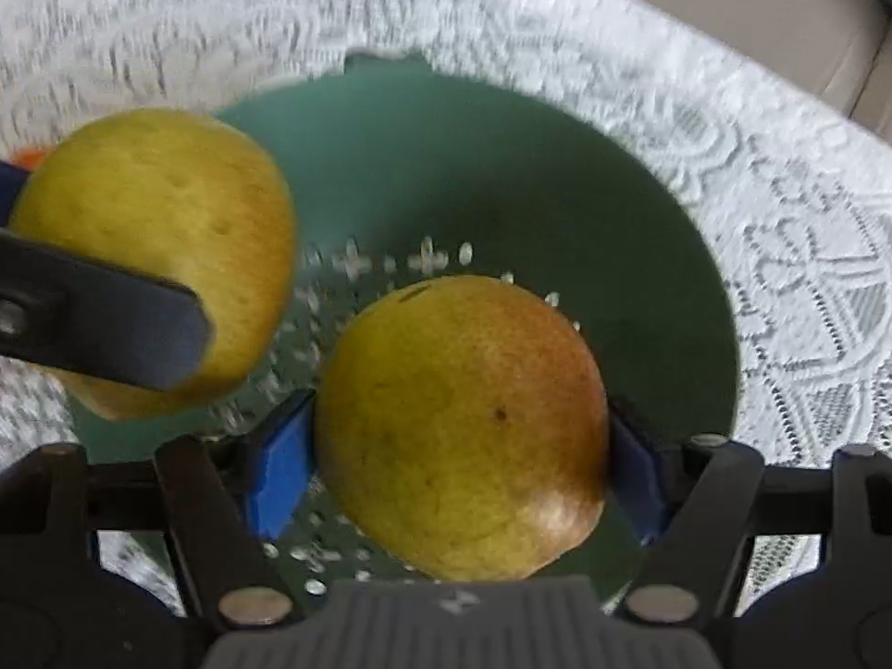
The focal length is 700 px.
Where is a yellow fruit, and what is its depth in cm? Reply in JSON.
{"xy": [463, 421], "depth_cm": 11.0}
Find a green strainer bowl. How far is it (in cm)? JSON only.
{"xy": [416, 175], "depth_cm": 27.3}
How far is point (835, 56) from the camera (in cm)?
48.2
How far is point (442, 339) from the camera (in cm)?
11.9
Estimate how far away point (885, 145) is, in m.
0.39
